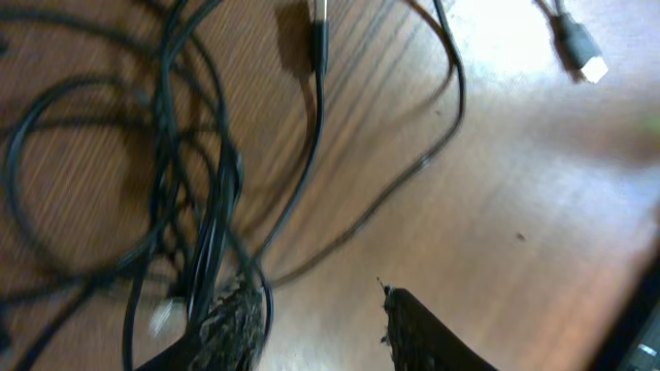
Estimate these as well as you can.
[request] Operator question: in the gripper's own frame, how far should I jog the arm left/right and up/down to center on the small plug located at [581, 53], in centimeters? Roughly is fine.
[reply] right: 16, up: 6
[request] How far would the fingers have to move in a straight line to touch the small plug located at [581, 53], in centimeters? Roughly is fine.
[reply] 23
